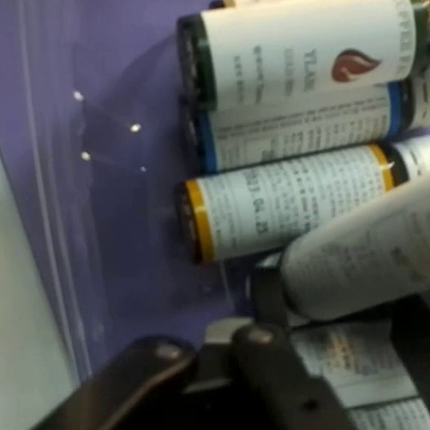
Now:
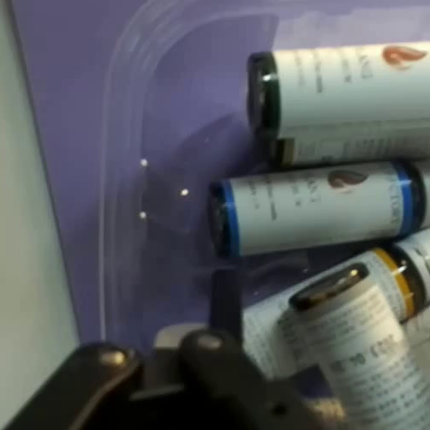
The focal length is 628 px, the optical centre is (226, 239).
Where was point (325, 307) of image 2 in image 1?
moved
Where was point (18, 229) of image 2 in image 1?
out of view
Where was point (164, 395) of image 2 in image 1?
on the gripper
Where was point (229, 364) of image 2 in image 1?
on the gripper
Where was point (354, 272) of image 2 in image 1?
moved
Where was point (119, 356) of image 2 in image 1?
on the gripper
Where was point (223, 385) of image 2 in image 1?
on the gripper
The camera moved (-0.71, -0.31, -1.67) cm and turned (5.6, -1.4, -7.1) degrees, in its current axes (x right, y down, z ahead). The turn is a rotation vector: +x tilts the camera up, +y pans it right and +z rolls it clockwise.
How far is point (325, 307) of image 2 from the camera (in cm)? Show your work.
Match in image 1: it moved, so can't triangulate
Estimated depth ~ 16.5 cm
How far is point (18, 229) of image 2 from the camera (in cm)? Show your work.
Match in image 1: out of view, so can't triangulate
Estimated depth ~ 20.0 cm
